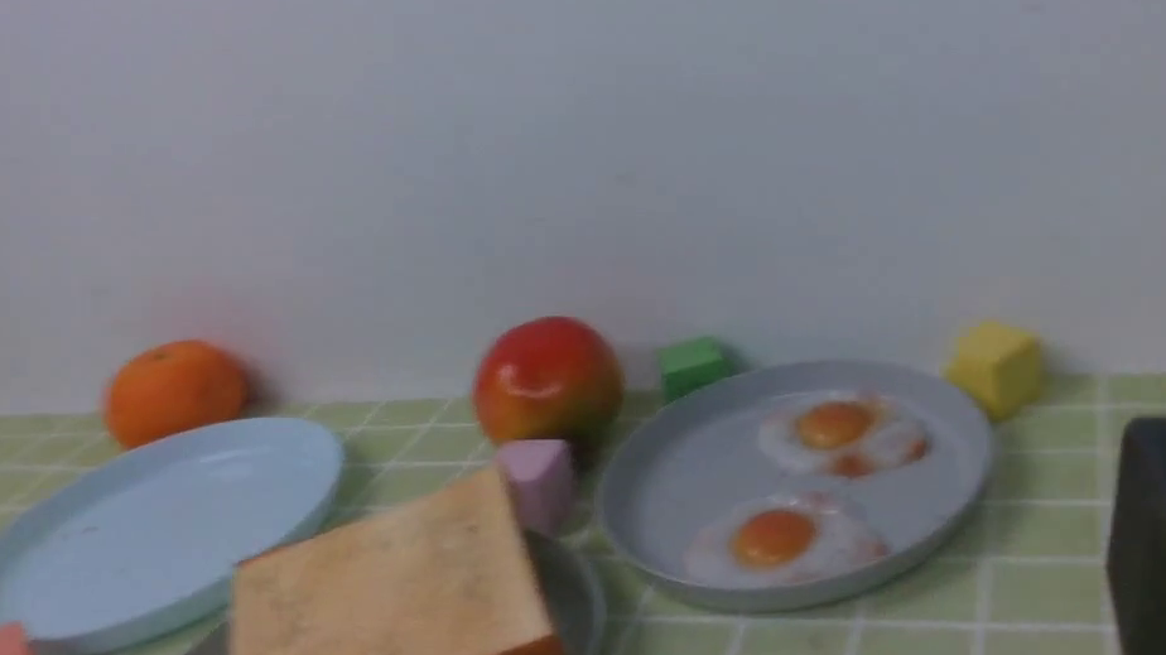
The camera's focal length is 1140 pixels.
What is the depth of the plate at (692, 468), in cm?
52.4
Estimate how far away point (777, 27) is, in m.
0.57
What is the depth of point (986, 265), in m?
0.59
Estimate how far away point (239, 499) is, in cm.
64.3
